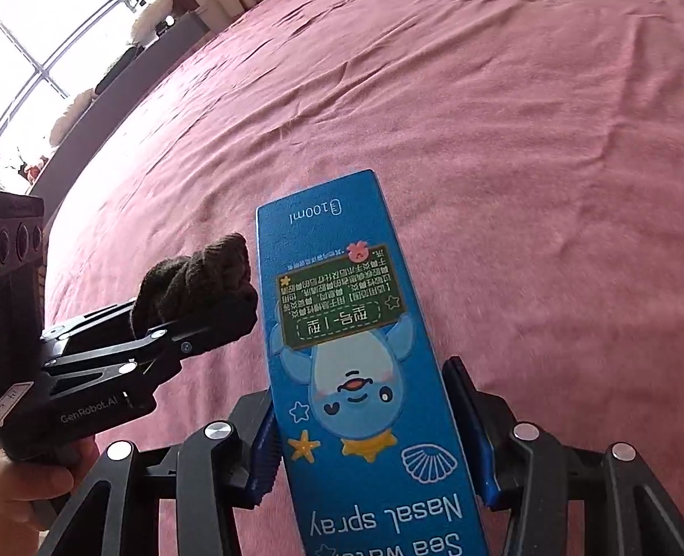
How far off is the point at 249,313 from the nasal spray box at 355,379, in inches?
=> 3.7 inches.
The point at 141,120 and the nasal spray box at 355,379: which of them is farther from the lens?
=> The point at 141,120.
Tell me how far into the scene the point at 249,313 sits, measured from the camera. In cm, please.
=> 16.5 centimetres.
